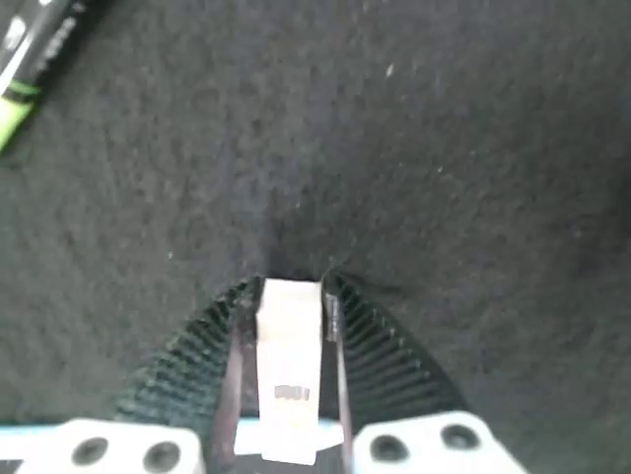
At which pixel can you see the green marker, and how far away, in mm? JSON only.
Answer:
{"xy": [23, 60], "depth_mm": 95}

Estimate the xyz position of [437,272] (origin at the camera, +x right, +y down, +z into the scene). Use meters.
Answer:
(0.033, 0.010, 0.118)

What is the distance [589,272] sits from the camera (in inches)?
4.49

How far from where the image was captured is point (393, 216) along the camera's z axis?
11.1 centimetres

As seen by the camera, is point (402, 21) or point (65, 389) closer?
point (402, 21)

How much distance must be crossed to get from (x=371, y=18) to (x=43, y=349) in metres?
0.14

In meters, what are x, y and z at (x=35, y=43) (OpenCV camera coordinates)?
(-0.058, -0.040, 0.094)

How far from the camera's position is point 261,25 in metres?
0.09

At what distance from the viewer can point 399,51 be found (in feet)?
0.30

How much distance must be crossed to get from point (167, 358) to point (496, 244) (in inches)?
3.27

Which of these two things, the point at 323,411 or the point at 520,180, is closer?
the point at 520,180

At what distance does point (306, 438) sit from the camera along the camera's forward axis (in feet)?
0.46

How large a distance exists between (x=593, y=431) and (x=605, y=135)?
0.10m

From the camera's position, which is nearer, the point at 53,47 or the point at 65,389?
the point at 53,47

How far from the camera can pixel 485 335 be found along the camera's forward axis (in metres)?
0.13

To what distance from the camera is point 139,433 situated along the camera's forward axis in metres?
0.08

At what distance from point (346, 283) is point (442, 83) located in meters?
0.06

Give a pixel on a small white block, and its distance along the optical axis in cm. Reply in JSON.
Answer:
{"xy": [289, 341], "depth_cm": 11.8}

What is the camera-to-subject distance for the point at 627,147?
9.7 centimetres
